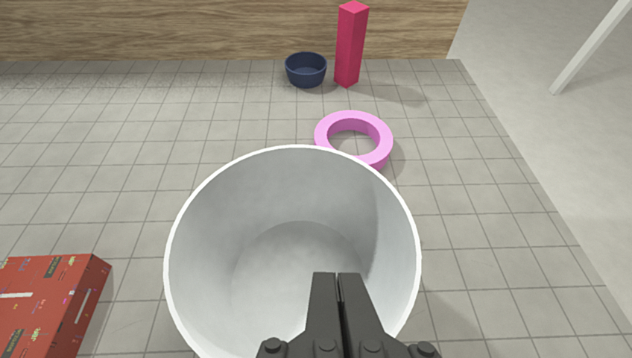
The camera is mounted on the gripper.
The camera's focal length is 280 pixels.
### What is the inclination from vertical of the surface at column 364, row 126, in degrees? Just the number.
0

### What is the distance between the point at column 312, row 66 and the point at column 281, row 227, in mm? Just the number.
342

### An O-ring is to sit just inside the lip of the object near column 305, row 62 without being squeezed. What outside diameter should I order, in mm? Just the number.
71

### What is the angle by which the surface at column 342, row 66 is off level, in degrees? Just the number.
90

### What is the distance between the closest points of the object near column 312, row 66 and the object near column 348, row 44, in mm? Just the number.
13

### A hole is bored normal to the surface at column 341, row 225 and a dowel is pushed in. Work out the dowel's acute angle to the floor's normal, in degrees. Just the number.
68

